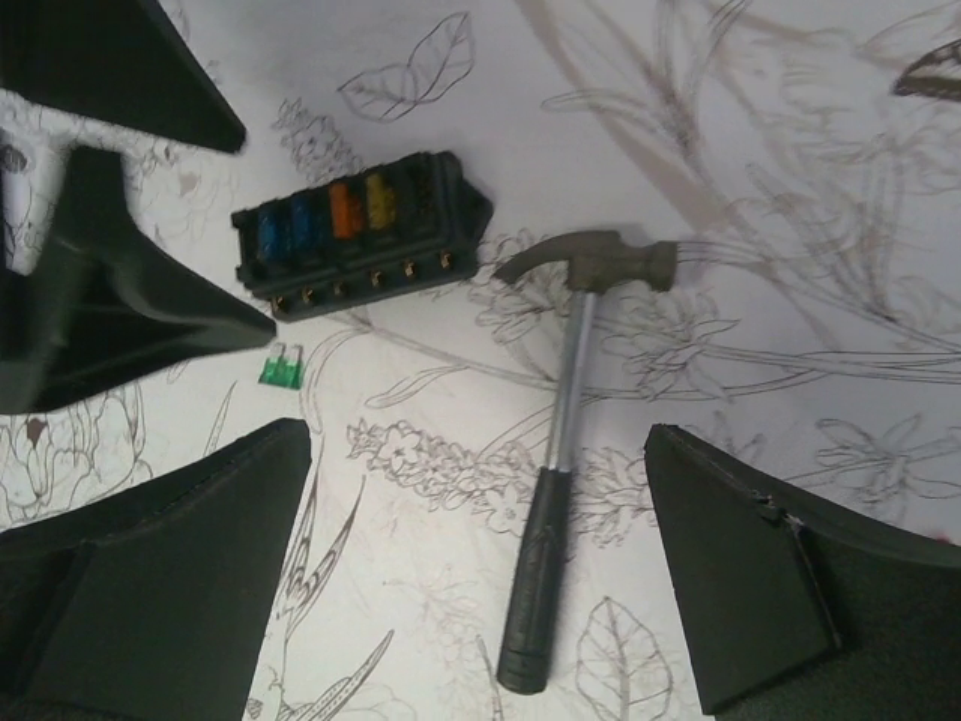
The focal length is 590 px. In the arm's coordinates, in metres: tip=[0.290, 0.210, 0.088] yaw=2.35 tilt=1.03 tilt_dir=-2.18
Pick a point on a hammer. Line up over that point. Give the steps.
Hammer: at (602, 262)
Spot straight below the gripper: (534, 436)
Error right in the picture: about 0.030 m
Error up in the picture: about 0.060 m
Picture right, in the arm's axes = (cos(yaw), sin(yaw)) = (cos(2.35), sin(2.35)) = (-0.703, 0.711)
Picture up, in the arm's axes = (-sin(yaw), cos(yaw)) = (-0.711, -0.703)
Move = error right * picture right + error up * picture up = 0.030 * (-0.703, 0.711) + 0.060 * (-0.711, -0.703) = (-0.064, -0.021) m
New position = tip + move = (0.290, 0.210) + (-0.064, -0.021) = (0.226, 0.189) m
Distance to move = sqrt((-0.064)^2 + (-0.021)^2) = 0.067 m
Lined up to begin with (within 0.02 m)? 0.067 >= 0.02, so no
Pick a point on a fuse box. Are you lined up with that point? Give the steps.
Fuse box: at (395, 229)
Spot straight below the gripper: (534, 436)
Error right in the picture: about -0.041 m
Error up in the picture: about 0.075 m
Picture right, in the arm's axes = (cos(yaw), sin(yaw)) = (cos(2.35), sin(2.35)) = (-0.703, 0.711)
Picture up, in the arm's axes = (-sin(yaw), cos(yaw)) = (-0.711, -0.703)
Move = error right * picture right + error up * picture up = -0.041 * (-0.703, 0.711) + 0.075 * (-0.711, -0.703) = (-0.025, -0.082) m
New position = tip + move = (0.290, 0.210) + (-0.025, -0.082) = (0.265, 0.128) m
Distance to move = sqrt((-0.025)^2 + (-0.082)^2) = 0.086 m
Lined up (within 0.02 m)? 0.086 >= 0.02, so no
